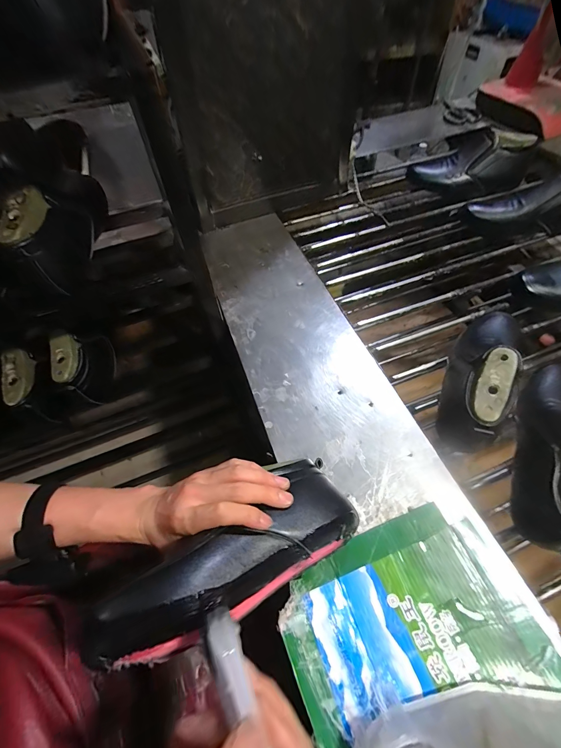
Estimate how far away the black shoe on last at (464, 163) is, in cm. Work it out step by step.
Edges: (407, 179), (538, 141)
Physical size across the view ≈ 35.8 cm
Apparent size = √((538 - 407)² + (179 - 141)²) = 136 px
Focal length ≈ 320 px
Depth = focal length × physical size / apparent size = 320 × 35.8 / 136 = 84.2 cm
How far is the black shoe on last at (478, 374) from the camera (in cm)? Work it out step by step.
Edges: (499, 312), (463, 452)
Physical size across the view ≈ 22.4 cm
Apparent size = √((499 - 463)² + (452 - 312)²) = 145 px
Depth = focal length × physical size / apparent size = 320 × 22.4 / 145 = 49.4 cm
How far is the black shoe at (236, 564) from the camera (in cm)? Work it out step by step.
Edges: (91, 667), (332, 484)
Physical size across the view ≈ 29.1 cm
Apparent size = √((332 - 91)² + (667 - 484)²) = 303 px
Depth = focal length × physical size / apparent size = 320 × 29.1 / 303 = 30.7 cm
